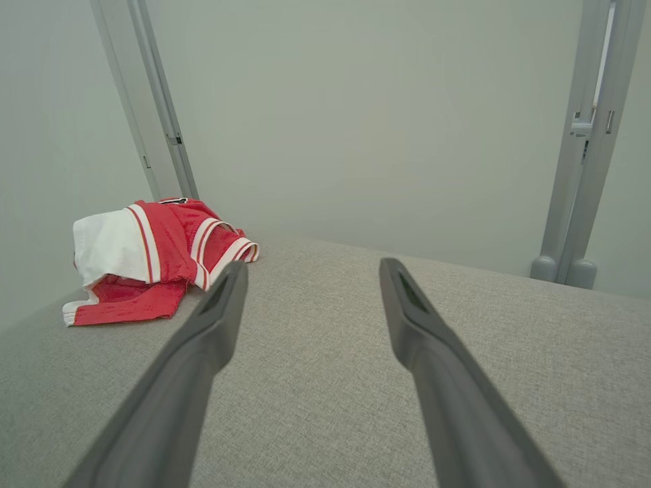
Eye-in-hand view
Please report the distance between the lens and the point at (205, 352).
The camera is 77 millimetres from the point at (205, 352).
distance from the point at (31, 260) to the point at (468, 412)?
The distance is about 865 millimetres.
How far back from the lens is the point at (468, 412)?
65 millimetres from the camera.
How far is the point at (34, 171) from me, looking through this camera?
Around 636 millimetres.
